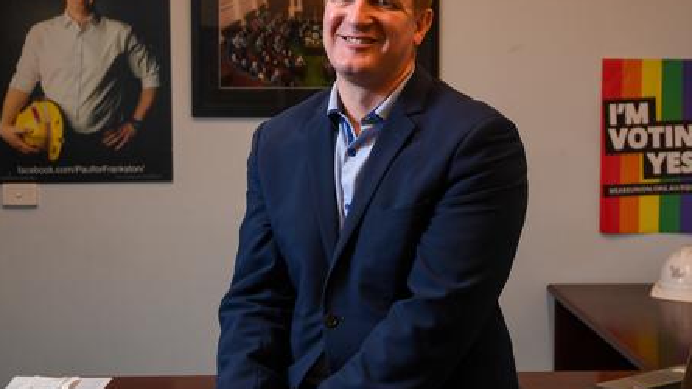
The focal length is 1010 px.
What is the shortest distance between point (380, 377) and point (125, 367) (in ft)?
7.96

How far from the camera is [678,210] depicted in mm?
3646

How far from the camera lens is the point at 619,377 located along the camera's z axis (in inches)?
85.9

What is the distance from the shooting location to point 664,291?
3394 mm

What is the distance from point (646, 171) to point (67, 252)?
210 centimetres

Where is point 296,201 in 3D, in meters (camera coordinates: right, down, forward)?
(-0.08, 0.01, 1.61)

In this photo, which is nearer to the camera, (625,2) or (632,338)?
(632,338)

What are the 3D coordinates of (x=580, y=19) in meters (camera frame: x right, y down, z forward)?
(0.84, -0.63, 3.60)

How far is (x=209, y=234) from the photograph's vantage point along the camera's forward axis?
144 inches

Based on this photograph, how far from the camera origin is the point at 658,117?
11.8 ft

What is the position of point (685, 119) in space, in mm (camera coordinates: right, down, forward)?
(1223, -272, 3609)

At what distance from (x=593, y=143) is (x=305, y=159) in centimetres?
223

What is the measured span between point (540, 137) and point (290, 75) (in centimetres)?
93

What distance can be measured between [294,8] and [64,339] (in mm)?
1451

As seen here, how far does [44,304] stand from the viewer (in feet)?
12.1

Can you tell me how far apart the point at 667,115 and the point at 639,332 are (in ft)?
3.47

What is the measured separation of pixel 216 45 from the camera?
3587 mm

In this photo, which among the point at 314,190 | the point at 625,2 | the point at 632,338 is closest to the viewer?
the point at 314,190

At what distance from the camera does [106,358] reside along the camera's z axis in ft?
12.2

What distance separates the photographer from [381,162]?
155 cm

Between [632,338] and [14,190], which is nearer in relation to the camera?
[632,338]

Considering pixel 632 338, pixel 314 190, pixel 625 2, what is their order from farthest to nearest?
1. pixel 625 2
2. pixel 632 338
3. pixel 314 190

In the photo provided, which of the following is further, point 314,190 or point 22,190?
point 22,190
